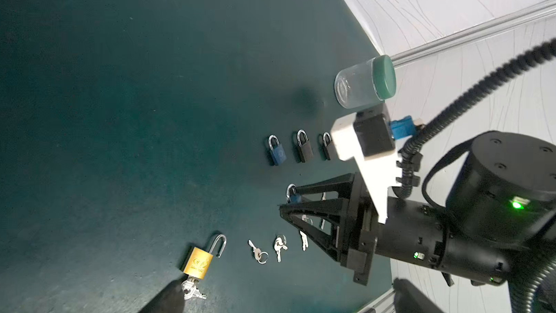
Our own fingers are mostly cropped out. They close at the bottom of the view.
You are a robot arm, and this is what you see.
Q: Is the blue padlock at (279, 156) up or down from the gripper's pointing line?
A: Down
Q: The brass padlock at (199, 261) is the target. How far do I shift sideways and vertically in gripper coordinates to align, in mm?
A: Left by 89 mm, then down by 105 mm
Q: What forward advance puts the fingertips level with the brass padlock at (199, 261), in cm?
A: ~11.2 cm
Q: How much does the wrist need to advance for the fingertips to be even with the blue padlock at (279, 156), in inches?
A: ~10.0 in
